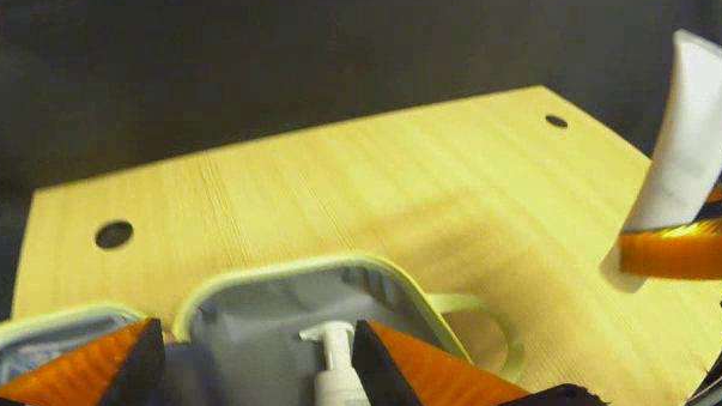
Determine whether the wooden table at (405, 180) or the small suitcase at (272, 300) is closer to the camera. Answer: small suitcase
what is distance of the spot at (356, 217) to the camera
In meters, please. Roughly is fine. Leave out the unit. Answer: 0.52
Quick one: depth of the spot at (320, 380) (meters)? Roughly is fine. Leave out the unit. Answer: 0.30
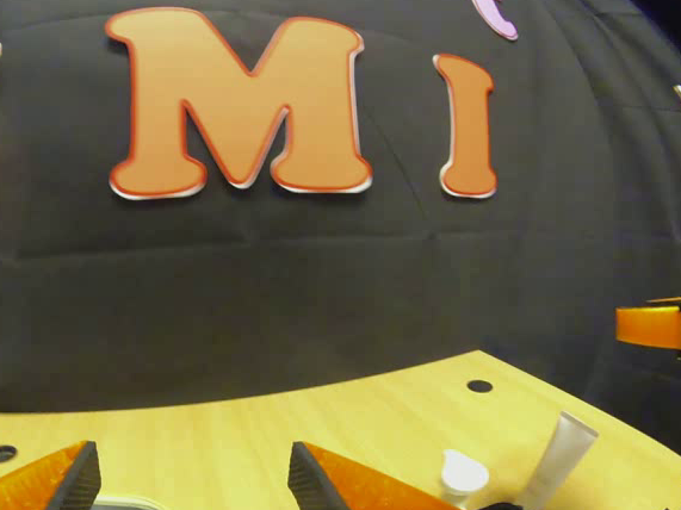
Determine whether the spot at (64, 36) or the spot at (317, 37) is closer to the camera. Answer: spot at (64, 36)
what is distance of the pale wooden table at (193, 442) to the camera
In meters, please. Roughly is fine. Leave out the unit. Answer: 0.48
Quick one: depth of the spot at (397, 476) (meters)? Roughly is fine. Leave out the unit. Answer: 0.45
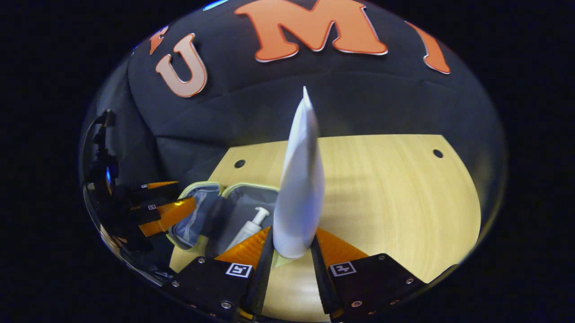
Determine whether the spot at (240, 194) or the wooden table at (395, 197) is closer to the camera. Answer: wooden table at (395, 197)
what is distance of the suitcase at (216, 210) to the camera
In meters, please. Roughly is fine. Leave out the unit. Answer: 0.35
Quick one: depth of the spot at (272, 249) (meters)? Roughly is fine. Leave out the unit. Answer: 0.11
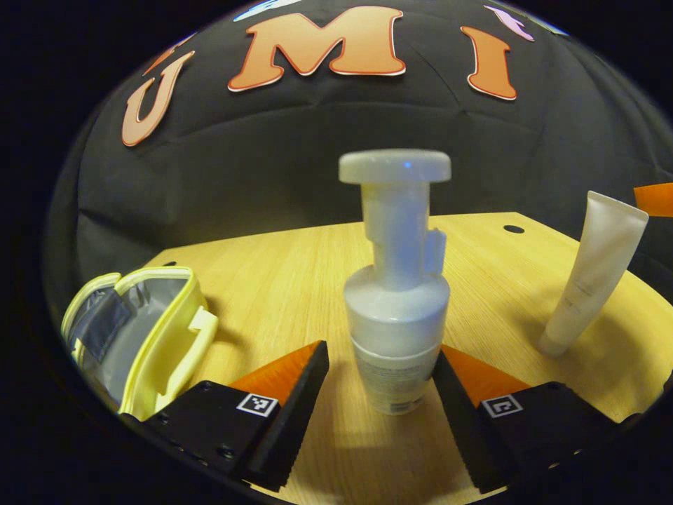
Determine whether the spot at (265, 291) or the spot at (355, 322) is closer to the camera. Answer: spot at (355, 322)
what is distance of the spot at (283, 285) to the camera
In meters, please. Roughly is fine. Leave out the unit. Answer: 0.34
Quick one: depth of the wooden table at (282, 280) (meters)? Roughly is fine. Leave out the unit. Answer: 0.35
